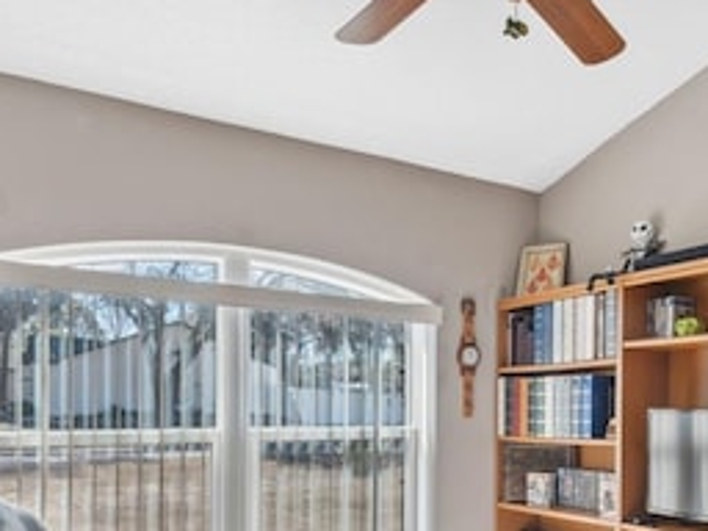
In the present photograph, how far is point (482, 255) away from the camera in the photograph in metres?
4.07

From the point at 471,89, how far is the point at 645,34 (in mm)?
739

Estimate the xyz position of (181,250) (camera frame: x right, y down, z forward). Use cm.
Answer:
(-67, -4, 349)

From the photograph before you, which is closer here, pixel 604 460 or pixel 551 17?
pixel 551 17

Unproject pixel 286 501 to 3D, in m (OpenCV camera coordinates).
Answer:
(-0.29, 1.08, 3.55)

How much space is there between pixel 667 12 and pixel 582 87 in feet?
1.65

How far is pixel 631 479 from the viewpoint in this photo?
10.3 feet

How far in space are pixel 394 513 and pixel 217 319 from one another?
4.13 ft

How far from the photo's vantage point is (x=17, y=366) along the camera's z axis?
321 cm

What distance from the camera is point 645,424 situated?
3183 millimetres

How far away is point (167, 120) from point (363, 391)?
1437mm

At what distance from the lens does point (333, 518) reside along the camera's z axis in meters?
3.63

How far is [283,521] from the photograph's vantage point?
3534 millimetres

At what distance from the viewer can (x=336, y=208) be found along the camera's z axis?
3778 millimetres

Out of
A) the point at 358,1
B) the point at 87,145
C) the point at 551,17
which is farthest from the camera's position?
the point at 87,145

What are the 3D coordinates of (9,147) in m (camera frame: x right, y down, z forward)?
(-1.20, -0.40, 3.25)

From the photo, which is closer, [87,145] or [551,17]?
[551,17]

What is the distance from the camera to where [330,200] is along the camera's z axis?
12.4 ft

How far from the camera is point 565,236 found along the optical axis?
4016 millimetres

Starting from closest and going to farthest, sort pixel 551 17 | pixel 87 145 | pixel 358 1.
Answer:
1. pixel 551 17
2. pixel 358 1
3. pixel 87 145

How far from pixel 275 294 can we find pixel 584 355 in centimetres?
142

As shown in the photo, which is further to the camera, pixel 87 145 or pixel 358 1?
pixel 87 145

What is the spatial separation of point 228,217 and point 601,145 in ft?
5.95
